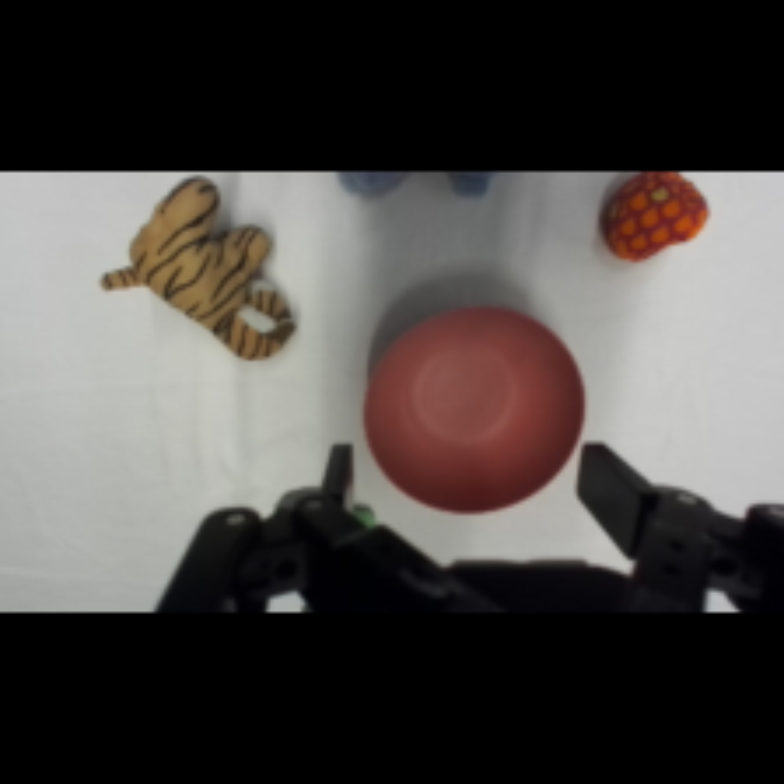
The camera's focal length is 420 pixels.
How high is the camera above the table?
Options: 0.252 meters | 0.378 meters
0.378 meters
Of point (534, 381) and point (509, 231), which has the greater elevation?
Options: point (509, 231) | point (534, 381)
point (534, 381)
